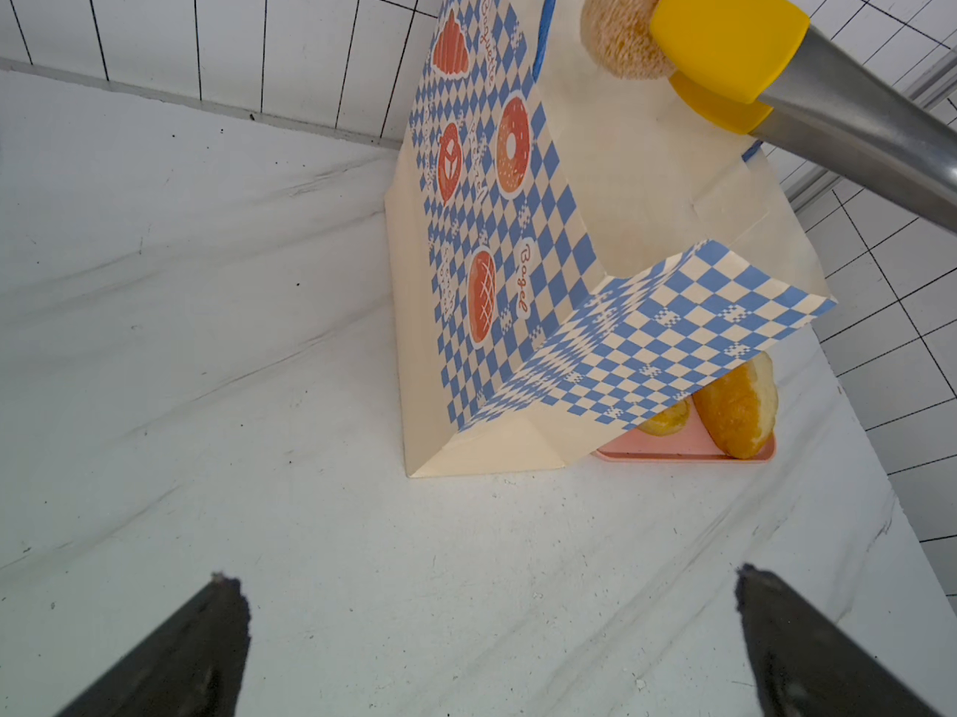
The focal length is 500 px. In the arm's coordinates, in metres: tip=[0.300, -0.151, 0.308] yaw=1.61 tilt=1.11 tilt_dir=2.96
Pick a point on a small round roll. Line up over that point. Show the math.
Small round roll: at (620, 8)
Going straight down, the gripper lands at: (286, 647)
Gap right in the picture ≈ 0.061 m
Gap up in the picture ≈ 0.218 m
Picture right, in the arm's axes = (cos(yaw), sin(yaw)) = (cos(1.61), sin(1.61)) = (-0.039, 0.999)
Picture up, in the arm's axes = (-sin(yaw), cos(yaw)) = (-0.999, -0.039)
Move = gap right × picture right + gap up × picture up = 0.061 × (-0.039, 0.999) + 0.218 × (-0.999, -0.039) = (-0.220, 0.052) m
Target = tip + move = (0.300, -0.151) + (-0.220, 0.052) = (0.080, -0.099) m
Distance to move = √((-0.220)² + 0.052²) = 0.226 m
Lined up before the move (within 0.02 m)? 0.226 ≥ 0.02, so no
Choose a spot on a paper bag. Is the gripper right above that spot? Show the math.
Paper bag: at (514, 250)
Going straight down, the gripper lands at: (286, 647)
Gap right in the picture ≈ 0.049 m
Gap up in the picture ≈ 0.146 m
Picture right, in the arm's axes = (cos(yaw), sin(yaw)) = (cos(1.61), sin(1.61)) = (-0.039, 0.999)
Picture up, in the arm's axes = (-sin(yaw), cos(yaw)) = (-0.999, -0.039)
Move = gap right × picture right + gap up × picture up = 0.049 × (-0.039, 0.999) + 0.146 × (-0.999, -0.039) = (-0.148, 0.043) m
Target = tip + move = (0.300, -0.151) + (-0.148, 0.043) = (0.152, -0.108) m
Distance to move = √((-0.148)² + 0.043²) = 0.154 m
Lined up (within 0.02 m)? 0.154 ≥ 0.02, so no
